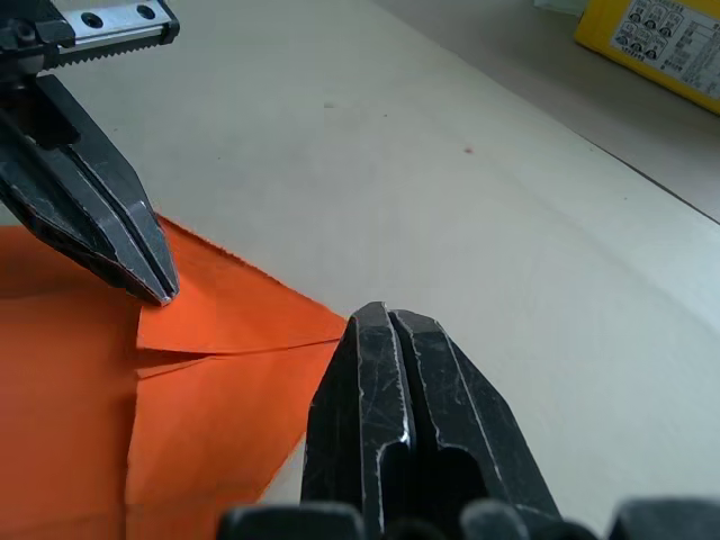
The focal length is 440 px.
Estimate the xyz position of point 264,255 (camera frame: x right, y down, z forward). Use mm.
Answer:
(-35, -4, 163)

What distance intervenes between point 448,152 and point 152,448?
16.7cm

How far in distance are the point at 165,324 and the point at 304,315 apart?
0.141ft

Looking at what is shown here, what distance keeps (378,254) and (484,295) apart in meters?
0.041

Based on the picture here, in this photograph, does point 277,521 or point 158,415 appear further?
point 158,415

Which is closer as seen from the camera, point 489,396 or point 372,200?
point 489,396

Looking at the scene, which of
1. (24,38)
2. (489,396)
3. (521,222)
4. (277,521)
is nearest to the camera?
(277,521)

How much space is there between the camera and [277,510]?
4.4 cm

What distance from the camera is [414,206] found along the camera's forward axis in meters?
0.186

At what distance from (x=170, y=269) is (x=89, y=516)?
68 millimetres

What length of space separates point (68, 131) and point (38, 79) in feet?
0.051

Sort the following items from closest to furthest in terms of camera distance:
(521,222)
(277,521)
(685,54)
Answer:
(277,521)
(521,222)
(685,54)

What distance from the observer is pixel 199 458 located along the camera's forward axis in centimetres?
11.7

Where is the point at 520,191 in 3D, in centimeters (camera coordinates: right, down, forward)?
(7.0, -3.3, 19.5)

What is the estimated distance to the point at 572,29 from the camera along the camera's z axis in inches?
11.18

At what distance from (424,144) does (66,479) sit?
0.599 feet

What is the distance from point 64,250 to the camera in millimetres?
130

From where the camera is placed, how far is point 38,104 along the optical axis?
0.129m

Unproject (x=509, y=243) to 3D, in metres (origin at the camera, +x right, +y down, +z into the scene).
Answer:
(0.059, -0.009, 0.176)

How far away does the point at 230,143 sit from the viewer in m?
0.202

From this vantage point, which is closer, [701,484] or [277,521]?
[277,521]

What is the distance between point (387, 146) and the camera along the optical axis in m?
0.207

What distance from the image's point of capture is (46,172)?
0.403 feet
